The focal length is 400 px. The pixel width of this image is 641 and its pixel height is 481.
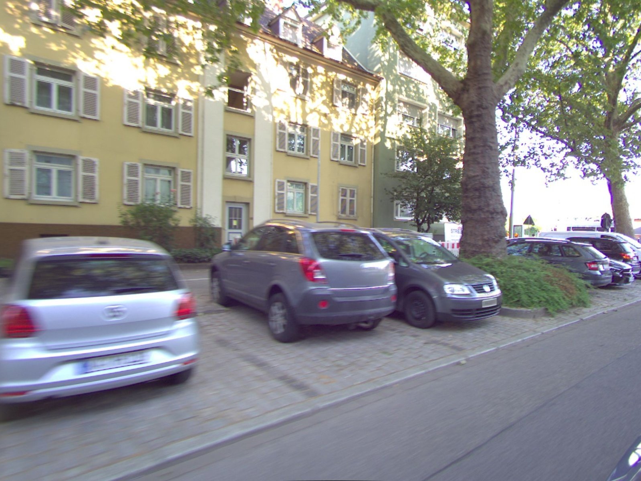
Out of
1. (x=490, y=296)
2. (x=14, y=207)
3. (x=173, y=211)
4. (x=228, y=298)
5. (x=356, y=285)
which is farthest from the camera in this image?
(x=173, y=211)

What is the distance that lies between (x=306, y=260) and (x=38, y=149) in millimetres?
13001

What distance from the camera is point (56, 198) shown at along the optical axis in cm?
1436

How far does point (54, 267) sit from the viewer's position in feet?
11.5

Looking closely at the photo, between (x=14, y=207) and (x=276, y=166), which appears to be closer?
(x=14, y=207)

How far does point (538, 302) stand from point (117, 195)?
1448cm

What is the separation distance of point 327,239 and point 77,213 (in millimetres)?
12655

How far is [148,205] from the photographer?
13.7m

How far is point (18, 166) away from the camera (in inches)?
531

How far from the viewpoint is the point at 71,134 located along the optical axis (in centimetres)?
1440

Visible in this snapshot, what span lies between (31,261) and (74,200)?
502 inches

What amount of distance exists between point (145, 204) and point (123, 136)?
11.2ft

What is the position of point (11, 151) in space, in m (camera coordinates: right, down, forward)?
(-10.10, -2.82, 13.38)

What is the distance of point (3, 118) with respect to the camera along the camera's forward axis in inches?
522

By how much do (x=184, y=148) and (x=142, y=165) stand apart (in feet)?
6.05

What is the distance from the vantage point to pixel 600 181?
897 inches

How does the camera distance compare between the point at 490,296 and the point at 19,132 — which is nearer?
the point at 490,296

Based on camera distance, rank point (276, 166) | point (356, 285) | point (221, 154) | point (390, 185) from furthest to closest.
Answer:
point (390, 185) > point (276, 166) > point (221, 154) > point (356, 285)

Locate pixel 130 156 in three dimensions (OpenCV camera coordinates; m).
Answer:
(-7.33, -3.10, 15.58)

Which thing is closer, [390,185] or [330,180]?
[330,180]

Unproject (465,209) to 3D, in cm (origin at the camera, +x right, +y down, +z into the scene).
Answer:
(372, -77, 1005)

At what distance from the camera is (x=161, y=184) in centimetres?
1658

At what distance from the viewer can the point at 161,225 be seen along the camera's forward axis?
13.6 metres
